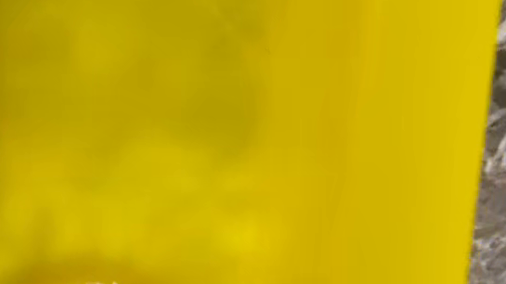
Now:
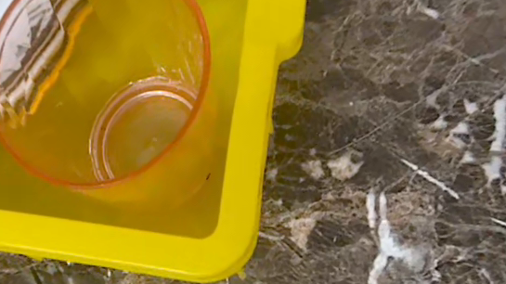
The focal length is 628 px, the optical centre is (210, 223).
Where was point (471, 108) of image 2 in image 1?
out of view
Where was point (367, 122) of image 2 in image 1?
out of view
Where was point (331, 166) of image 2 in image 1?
out of view
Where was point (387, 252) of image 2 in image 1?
out of view
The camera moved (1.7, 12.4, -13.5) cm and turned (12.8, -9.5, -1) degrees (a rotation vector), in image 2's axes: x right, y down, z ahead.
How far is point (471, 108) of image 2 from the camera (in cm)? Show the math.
In image 1: out of view, so can't triangulate
Depth by eye ≈ 29.4 cm
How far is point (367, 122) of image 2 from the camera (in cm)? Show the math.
In image 1: out of view, so can't triangulate
Depth by eye ≈ 30.1 cm
